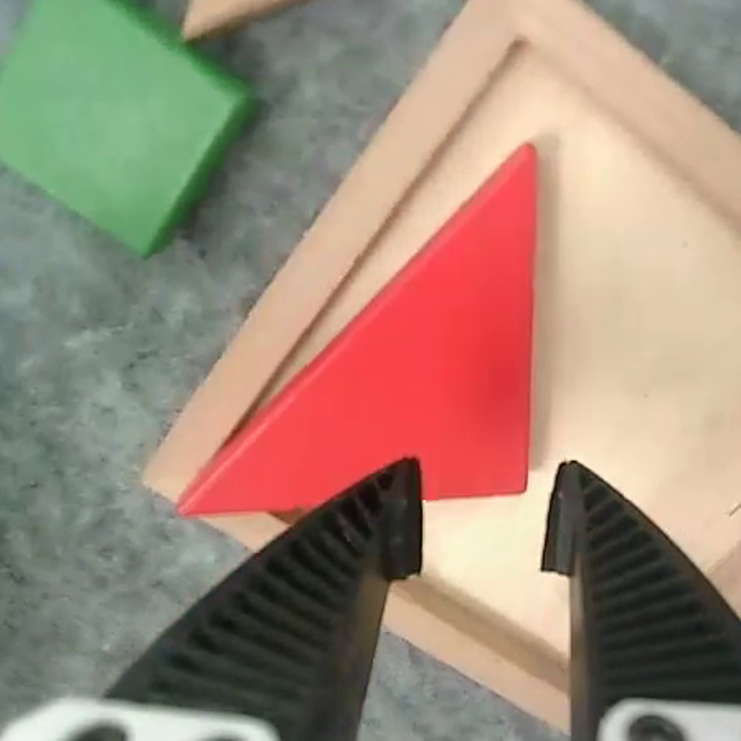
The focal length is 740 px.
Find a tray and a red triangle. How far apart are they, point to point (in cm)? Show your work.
Tray: at (728, 188), depth ≈ 13.7 cm
Red triangle: at (418, 393), depth ≈ 15.3 cm
Offset across the image ≈ 7.0 cm
Depth offset = 15.3 - 13.7 = 1.6 cm
Distance = sqrt(offset across the image^2 + depth offset^2) = sqrt(7.0^2 + 1.6^2) = 7.2 cm
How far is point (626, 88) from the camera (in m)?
0.132
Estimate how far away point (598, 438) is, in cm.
16.4
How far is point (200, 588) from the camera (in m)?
0.177
